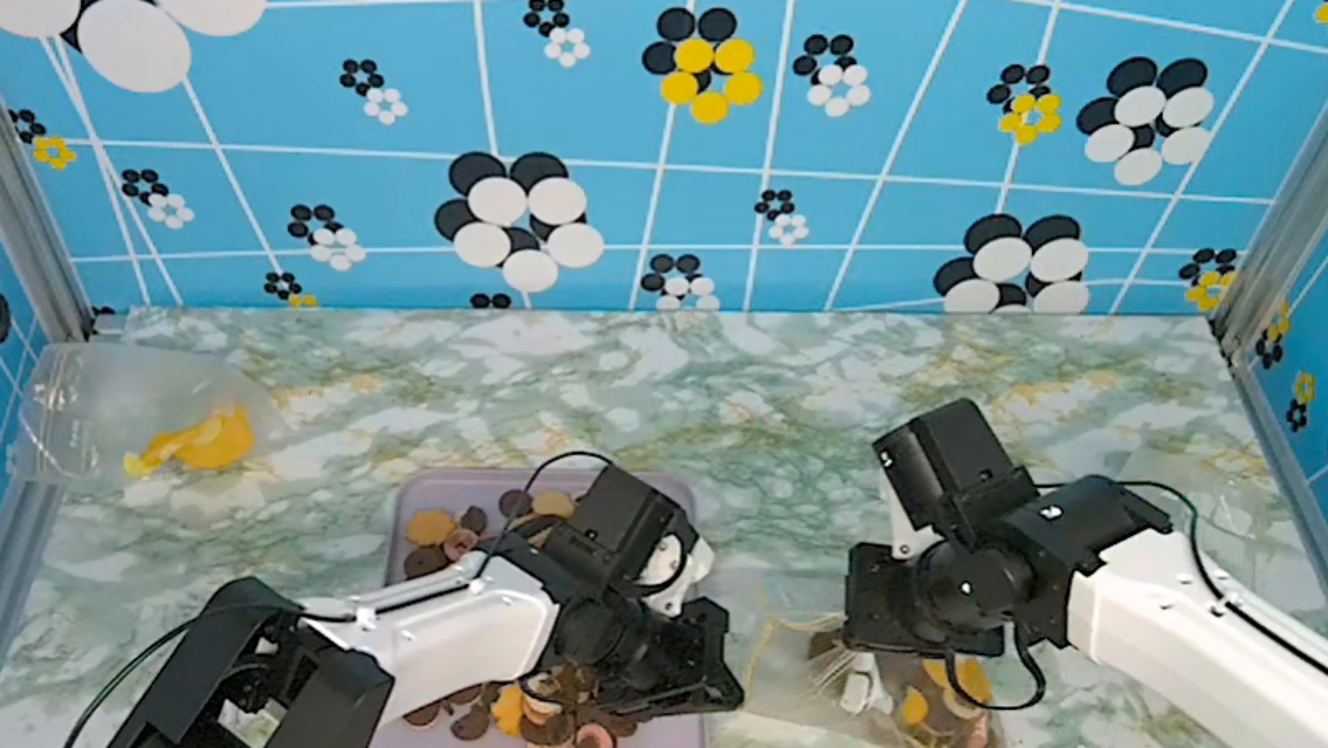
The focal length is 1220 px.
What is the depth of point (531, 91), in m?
1.067
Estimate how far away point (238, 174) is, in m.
1.140
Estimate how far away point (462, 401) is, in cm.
117.2
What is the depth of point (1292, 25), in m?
1.012
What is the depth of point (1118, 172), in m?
1.130
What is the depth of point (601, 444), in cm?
113.3
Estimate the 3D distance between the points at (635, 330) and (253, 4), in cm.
46.5
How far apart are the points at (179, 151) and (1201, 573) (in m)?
0.909
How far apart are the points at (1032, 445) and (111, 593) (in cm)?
83.3
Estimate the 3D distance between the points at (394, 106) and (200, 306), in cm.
32.7
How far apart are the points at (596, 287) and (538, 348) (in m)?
0.090
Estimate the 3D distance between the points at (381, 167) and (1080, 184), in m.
0.650
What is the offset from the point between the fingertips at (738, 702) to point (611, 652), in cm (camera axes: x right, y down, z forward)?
-9.8, -5.6, -10.6
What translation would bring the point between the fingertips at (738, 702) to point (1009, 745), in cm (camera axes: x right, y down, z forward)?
21.3, 3.9, 2.8
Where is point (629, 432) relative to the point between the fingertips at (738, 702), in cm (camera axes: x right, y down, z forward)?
-7.2, -20.2, 23.7
